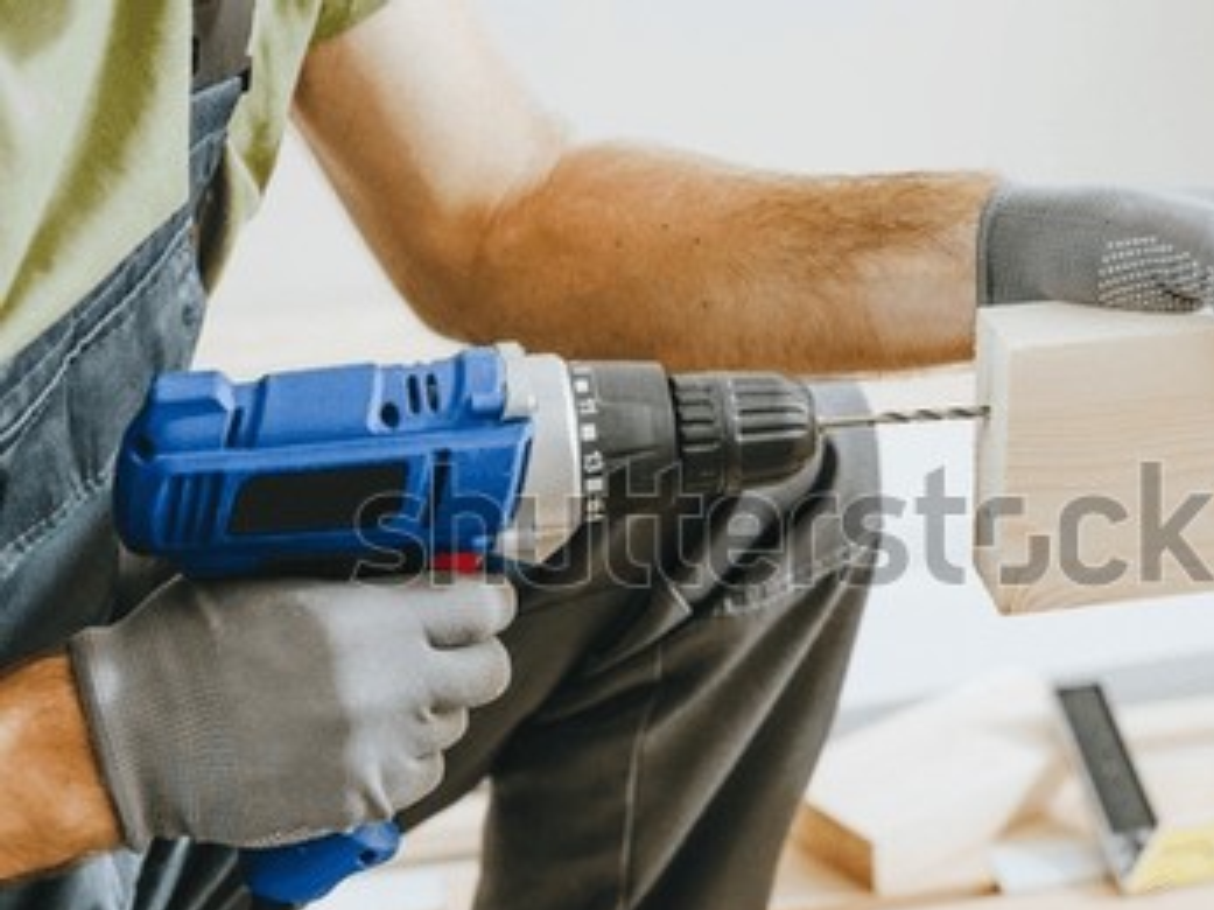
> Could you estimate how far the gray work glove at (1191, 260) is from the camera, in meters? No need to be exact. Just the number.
0.97
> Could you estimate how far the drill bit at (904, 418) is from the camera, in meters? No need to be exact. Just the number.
1.00
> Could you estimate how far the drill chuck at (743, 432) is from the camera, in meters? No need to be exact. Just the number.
0.99
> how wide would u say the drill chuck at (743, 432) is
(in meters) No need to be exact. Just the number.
0.04
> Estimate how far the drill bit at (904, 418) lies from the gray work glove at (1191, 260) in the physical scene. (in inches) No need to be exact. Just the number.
5
